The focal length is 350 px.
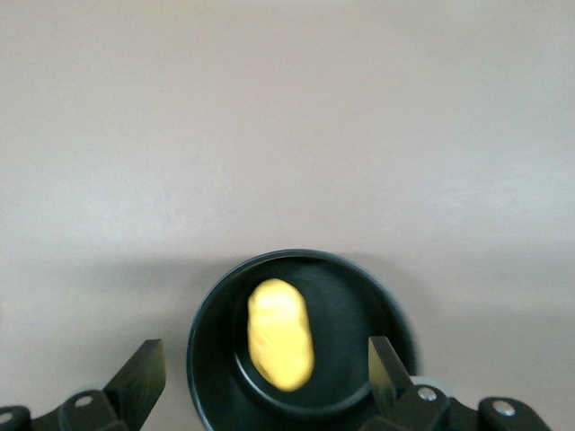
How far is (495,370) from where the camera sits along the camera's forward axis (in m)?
0.305

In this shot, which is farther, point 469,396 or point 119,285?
point 119,285

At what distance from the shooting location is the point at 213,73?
1.168ft

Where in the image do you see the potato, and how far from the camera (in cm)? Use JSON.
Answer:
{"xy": [280, 334], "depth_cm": 28.6}

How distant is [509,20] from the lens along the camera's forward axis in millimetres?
319

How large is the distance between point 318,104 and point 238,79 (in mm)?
86

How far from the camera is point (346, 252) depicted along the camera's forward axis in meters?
0.328

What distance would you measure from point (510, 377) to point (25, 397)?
1.580ft

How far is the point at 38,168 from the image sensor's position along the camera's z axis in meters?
0.379

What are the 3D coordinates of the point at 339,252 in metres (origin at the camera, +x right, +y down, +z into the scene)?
(0.047, 0.034, 0.329)

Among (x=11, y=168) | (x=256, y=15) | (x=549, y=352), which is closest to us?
(x=549, y=352)

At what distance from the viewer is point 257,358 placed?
0.292m

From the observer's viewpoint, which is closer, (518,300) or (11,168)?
(518,300)

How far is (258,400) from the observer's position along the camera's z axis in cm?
32.2

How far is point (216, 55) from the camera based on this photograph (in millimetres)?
356

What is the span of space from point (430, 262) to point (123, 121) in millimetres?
342

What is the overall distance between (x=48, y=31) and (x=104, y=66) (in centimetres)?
8.2

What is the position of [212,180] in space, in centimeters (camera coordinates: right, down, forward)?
(-7.8, -3.6, 35.0)
